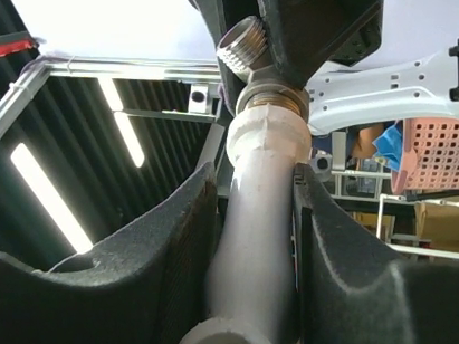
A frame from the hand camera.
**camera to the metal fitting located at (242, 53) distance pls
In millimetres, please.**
176

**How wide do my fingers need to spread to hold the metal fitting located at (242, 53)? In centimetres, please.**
2.0

